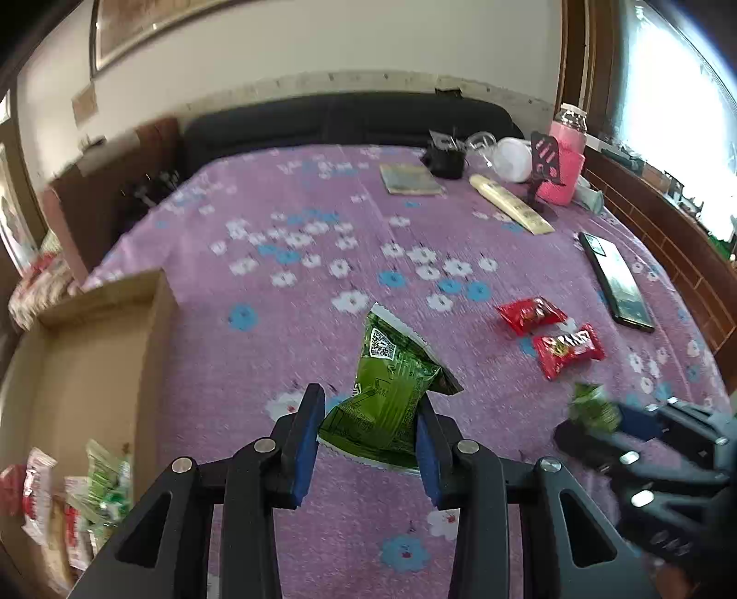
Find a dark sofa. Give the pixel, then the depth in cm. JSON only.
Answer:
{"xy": [346, 120], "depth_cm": 110.8}

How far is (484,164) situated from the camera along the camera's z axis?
40.8cm

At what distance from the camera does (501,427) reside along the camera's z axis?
14.9 centimetres

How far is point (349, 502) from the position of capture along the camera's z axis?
4.84 inches

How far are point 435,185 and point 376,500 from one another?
39.5 centimetres

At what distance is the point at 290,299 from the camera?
8.65 inches

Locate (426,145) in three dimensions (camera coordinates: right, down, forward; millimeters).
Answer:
(302, -834, 1166)

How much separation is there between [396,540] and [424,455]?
0.236 feet

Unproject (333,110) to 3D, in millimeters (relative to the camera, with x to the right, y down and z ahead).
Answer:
(-147, -989, 1082)

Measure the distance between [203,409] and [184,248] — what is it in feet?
0.69

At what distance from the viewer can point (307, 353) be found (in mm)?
186

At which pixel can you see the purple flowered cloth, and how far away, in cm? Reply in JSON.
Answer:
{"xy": [323, 231], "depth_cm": 28.5}

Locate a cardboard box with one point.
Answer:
(92, 369)

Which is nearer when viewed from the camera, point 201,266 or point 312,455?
point 312,455

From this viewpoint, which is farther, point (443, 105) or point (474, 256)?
point (443, 105)

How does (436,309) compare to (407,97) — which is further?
(407,97)

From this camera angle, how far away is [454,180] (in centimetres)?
40.7

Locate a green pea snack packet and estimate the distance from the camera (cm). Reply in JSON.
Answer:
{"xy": [392, 392], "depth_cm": 10.1}

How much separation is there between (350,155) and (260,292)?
1.287 feet

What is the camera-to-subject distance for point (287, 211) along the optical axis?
320 millimetres

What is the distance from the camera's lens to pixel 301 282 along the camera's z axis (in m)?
0.23
